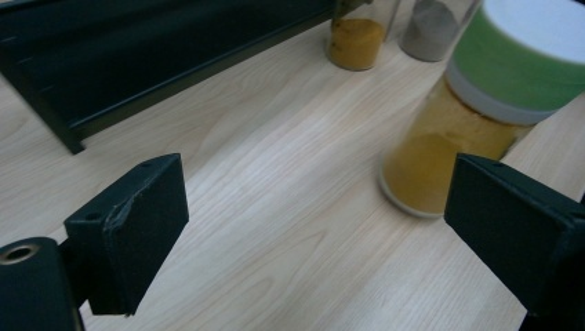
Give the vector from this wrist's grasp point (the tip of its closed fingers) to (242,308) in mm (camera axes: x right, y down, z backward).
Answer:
(-46, 97, -104)

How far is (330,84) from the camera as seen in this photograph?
1.183ft

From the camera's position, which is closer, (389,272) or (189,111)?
(389,272)

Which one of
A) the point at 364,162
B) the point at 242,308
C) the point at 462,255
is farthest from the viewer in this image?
the point at 364,162

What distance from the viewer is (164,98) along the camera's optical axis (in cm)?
31.2

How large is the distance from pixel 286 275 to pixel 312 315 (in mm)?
35

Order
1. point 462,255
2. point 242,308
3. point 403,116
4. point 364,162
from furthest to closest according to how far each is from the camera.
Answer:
1. point 403,116
2. point 364,162
3. point 462,255
4. point 242,308

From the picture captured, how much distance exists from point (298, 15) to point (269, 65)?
0.084m

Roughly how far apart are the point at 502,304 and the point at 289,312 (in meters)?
0.173

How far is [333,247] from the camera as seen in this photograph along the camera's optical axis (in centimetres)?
25.2

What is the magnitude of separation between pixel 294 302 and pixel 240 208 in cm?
8.8

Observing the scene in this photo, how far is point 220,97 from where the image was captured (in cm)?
32.7

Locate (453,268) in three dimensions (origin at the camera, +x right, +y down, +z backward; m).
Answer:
(0.136, 0.087, -0.253)

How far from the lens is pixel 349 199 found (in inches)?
10.97

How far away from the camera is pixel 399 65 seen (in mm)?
397

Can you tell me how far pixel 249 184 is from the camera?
0.269 metres

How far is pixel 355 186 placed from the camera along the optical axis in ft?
0.938

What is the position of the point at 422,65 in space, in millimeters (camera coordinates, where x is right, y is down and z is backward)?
(177, -136, -405)

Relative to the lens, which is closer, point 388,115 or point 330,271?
point 330,271

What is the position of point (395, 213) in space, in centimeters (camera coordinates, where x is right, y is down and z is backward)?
(9.4, 4.4, -27.5)

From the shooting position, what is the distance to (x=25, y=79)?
20.8cm

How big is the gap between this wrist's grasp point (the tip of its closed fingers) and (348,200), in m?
0.171

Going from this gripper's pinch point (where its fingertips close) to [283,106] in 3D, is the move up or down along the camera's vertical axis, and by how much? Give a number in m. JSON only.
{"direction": "up", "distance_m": 0.072}

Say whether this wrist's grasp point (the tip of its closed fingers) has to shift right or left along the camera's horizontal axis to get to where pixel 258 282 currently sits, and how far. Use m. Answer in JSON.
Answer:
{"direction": "left", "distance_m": 0.036}

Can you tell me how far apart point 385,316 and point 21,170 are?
316 millimetres

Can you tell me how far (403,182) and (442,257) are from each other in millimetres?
74
